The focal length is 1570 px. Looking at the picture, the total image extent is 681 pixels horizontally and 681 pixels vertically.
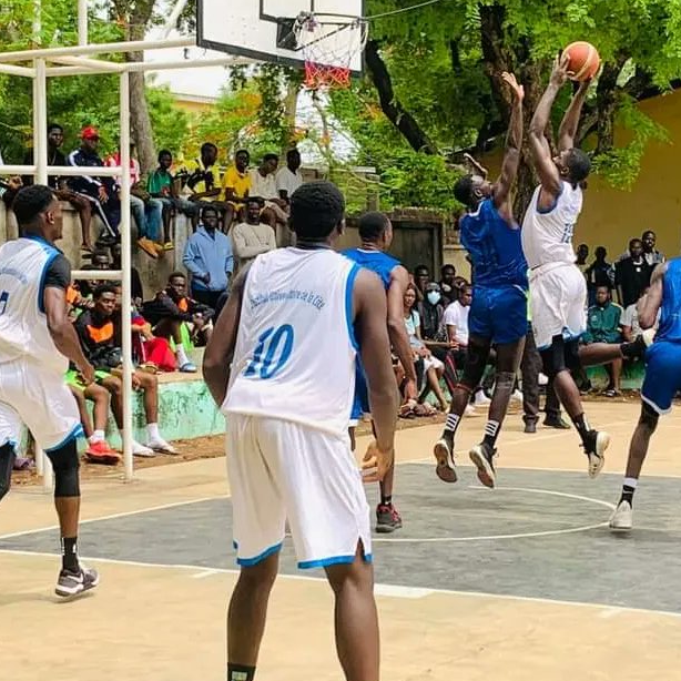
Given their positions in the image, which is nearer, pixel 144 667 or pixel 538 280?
pixel 144 667

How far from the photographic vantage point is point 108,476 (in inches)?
523

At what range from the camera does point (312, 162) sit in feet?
121

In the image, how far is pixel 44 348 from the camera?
800 centimetres

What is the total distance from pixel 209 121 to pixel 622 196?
57.2ft

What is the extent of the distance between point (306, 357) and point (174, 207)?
14587mm

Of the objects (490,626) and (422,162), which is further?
(422,162)

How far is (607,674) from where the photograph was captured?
6.39m

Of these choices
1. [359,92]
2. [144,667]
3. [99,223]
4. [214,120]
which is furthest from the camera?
[214,120]

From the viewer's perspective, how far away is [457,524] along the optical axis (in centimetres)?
1026

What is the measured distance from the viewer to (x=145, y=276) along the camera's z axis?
19308mm

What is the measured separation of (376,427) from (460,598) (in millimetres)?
2782

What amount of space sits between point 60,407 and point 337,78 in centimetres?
701

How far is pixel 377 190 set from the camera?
1202 inches

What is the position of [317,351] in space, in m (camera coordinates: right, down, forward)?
(-0.08, 0.03, 5.18)

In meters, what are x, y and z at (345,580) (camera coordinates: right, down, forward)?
(0.02, 0.78, 5.05)

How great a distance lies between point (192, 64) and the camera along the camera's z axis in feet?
40.4

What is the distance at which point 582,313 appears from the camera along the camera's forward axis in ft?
35.8

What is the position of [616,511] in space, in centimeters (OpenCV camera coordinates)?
(173, 108, 984)

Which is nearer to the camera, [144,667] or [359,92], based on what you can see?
[144,667]

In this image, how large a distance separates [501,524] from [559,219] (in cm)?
209

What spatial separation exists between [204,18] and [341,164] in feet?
74.5

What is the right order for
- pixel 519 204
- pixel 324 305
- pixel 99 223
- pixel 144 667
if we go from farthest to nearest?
1. pixel 519 204
2. pixel 99 223
3. pixel 144 667
4. pixel 324 305
